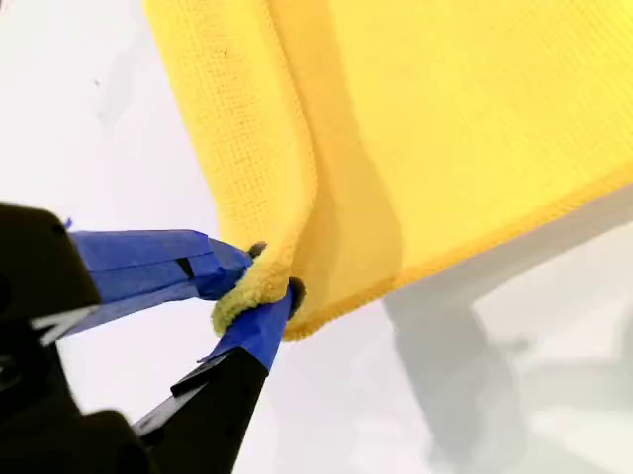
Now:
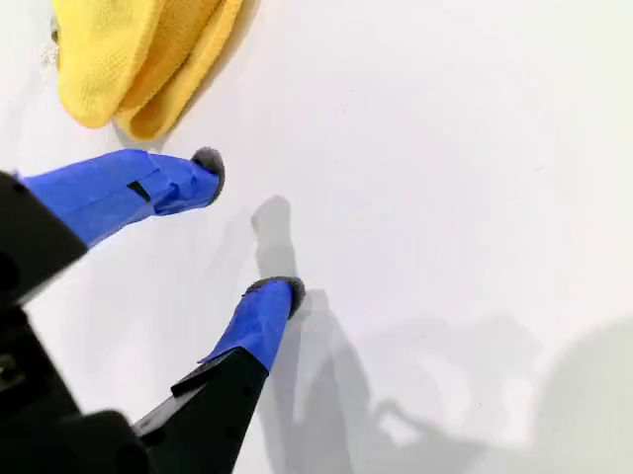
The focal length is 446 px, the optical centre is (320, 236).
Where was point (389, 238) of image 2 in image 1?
out of view
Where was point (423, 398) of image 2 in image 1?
out of view
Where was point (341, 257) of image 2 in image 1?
out of view
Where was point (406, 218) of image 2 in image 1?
out of view
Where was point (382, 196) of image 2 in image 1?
out of view
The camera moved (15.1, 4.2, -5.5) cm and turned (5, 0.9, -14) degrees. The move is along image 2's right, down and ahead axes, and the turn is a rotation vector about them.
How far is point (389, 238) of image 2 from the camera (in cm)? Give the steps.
In image 1: out of view, so can't triangulate
Depth ~ 14.5 cm
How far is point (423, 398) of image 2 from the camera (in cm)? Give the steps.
In image 1: out of view, so can't triangulate
Depth ~ 13.6 cm
